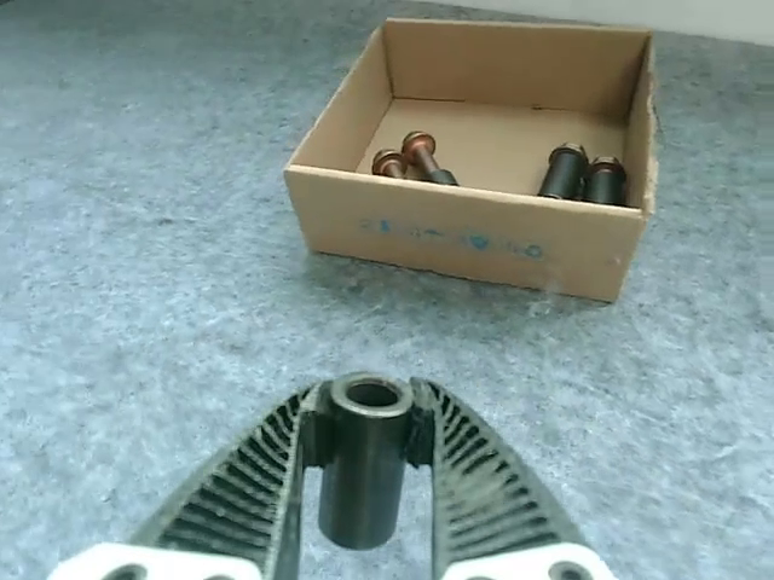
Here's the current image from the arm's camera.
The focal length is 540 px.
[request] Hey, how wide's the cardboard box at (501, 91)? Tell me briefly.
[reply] The true width of the cardboard box at (501, 91) is 6.4 in.
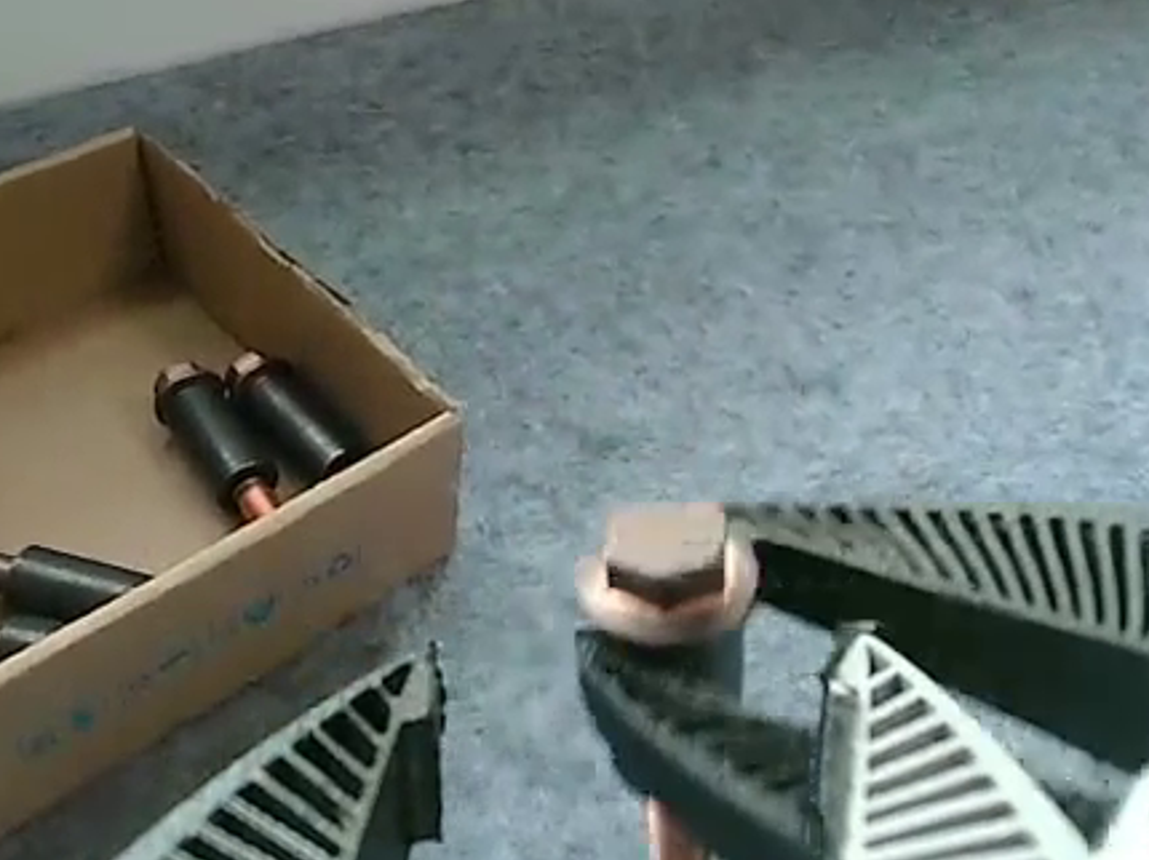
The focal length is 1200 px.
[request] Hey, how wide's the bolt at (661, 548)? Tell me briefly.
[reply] The true width of the bolt at (661, 548) is 0.6 in.
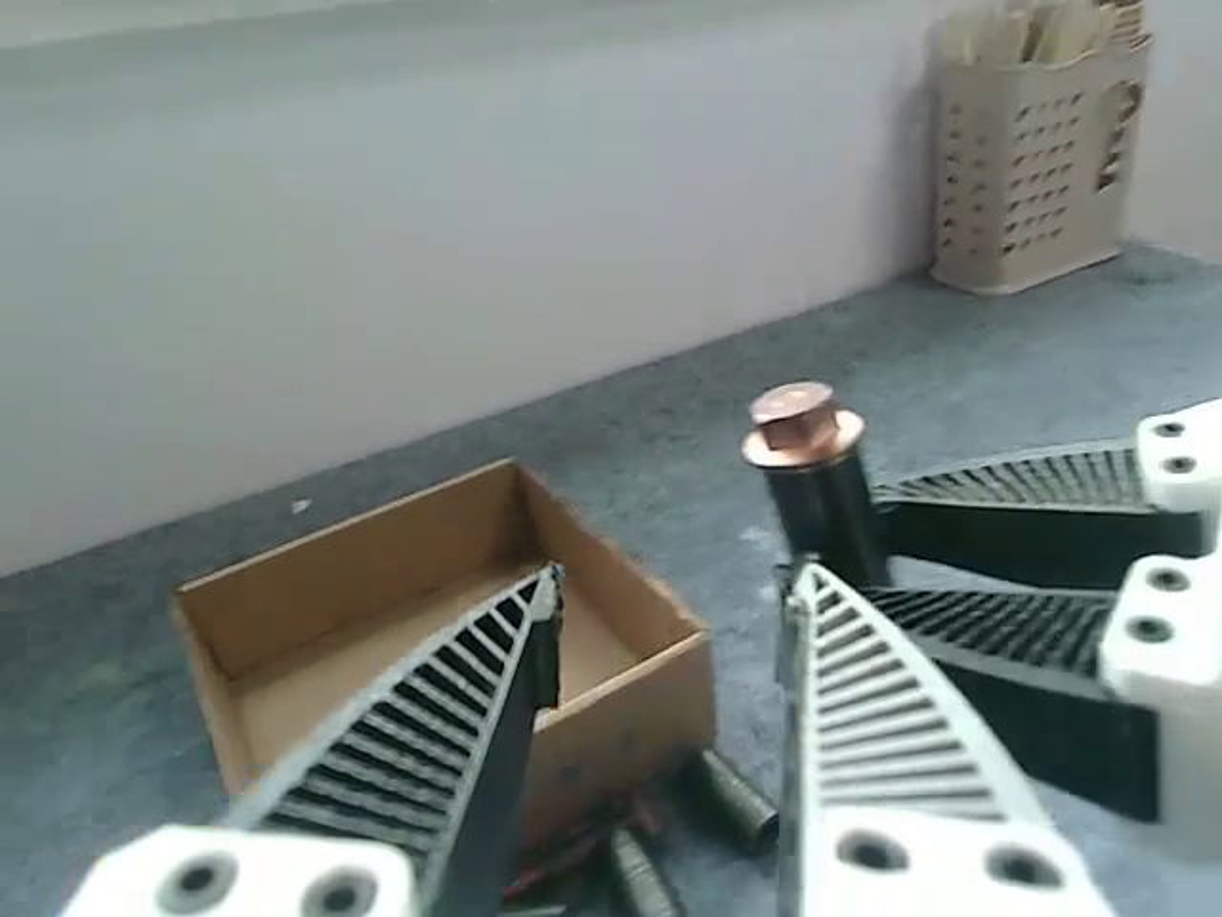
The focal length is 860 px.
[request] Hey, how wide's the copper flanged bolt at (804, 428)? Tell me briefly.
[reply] The true width of the copper flanged bolt at (804, 428) is 0.8 in.
